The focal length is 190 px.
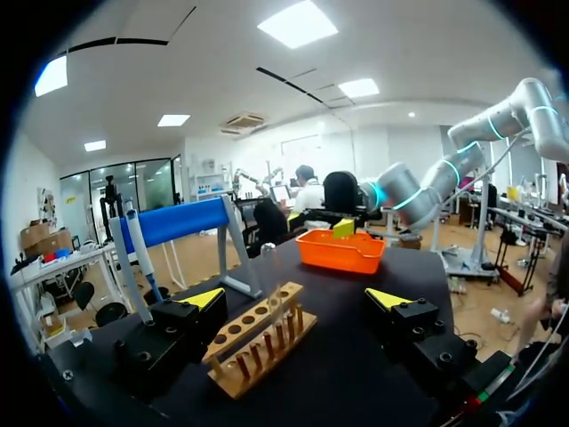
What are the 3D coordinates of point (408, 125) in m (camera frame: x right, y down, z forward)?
(3.049, -2.585, 3.868)

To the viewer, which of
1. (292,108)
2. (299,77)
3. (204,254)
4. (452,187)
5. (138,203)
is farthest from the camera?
(138,203)

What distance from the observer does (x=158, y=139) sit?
11.593ft

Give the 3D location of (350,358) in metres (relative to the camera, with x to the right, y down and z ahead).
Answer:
(0.098, 0.234, 0.253)

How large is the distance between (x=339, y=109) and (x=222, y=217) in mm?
3977

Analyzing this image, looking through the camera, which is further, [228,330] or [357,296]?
[357,296]

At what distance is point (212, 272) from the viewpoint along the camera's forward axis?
228.4 centimetres

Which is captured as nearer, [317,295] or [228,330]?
[228,330]

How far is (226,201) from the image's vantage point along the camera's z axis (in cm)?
44.7

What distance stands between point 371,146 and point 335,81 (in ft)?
9.036

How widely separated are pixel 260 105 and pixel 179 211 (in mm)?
3586

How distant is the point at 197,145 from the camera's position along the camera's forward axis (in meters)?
4.276

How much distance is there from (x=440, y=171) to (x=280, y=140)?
6027 millimetres

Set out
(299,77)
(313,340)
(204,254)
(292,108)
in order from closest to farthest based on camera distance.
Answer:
(313,340)
(299,77)
(204,254)
(292,108)

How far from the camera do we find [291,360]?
26.5 centimetres

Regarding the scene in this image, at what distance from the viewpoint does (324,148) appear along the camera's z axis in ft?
17.838

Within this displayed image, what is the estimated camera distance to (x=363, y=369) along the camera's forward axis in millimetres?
224

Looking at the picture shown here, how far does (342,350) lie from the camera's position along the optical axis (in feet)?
0.911

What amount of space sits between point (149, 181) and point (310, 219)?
600.4 centimetres

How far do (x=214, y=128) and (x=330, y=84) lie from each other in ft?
9.773

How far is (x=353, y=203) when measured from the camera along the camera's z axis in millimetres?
363

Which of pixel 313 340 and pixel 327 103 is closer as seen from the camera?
pixel 313 340

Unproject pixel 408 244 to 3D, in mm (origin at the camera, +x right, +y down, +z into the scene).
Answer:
(1429, 265, 2042)
